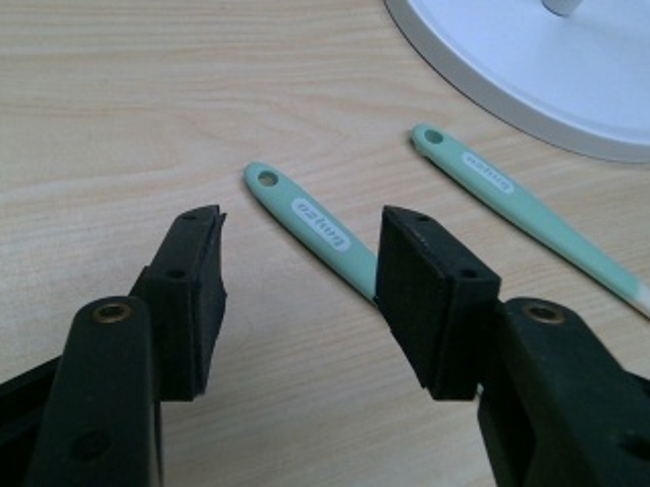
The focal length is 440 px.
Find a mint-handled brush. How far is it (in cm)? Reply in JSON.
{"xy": [494, 187], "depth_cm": 17.6}
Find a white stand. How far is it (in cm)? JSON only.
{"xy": [588, 76], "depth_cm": 22.6}
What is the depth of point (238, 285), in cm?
14.1
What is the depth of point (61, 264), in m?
0.131
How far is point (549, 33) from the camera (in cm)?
23.8
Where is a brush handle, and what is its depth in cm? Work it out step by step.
Pixel: (305, 218)
Edges: (303, 241), (327, 214)
Size in the image = √((327 − 303)² + (241 − 214)²) = 36 px
Actual size ≈ 1.3 cm
Distance from the camera = focal length × actual size ÷ size in the image = 440 × 1.3 ÷ 36 = 15.9 cm
